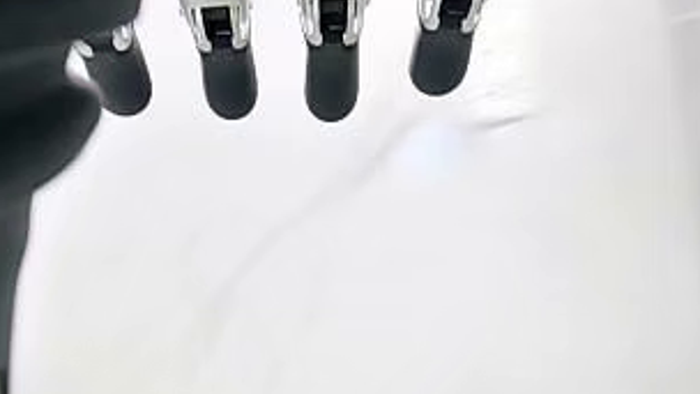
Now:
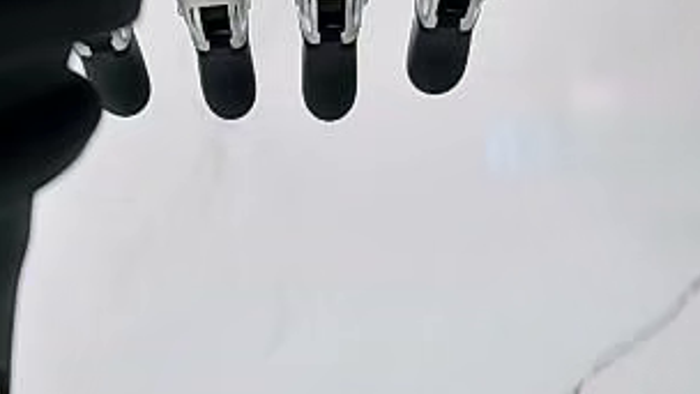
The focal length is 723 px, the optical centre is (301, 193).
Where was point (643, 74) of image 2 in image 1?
[567, 333]
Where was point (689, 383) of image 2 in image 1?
out of view
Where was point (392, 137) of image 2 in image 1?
[366, 343]
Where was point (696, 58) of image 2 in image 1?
[608, 330]
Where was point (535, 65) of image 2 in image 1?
[485, 309]
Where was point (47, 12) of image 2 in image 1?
on the gripper
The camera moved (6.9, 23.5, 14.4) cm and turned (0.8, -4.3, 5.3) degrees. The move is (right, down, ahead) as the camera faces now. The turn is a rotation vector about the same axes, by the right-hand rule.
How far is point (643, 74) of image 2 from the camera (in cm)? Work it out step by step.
In image 1: (567, 333)
Lens distortion: small
With the camera's turn undone = (567, 333) rotated by (-0.8, 4.3, -5.3) degrees = (644, 320)
Disparity in y = 320 − 74 = 246 px
Pixels from centre = 320 − 193 = 127 px
Depth = (focal length × move down − pixels from centre × move ahead) / disparity = (723 × 23.5 − 127 × 14.4) / 246 = (16990.5 − 1828.8) / 246 = 15161.7 / 246 = 61.6 cm
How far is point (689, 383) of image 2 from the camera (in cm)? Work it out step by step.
In image 1: out of view, so can't triangulate
Depth ≈ 64.6 cm
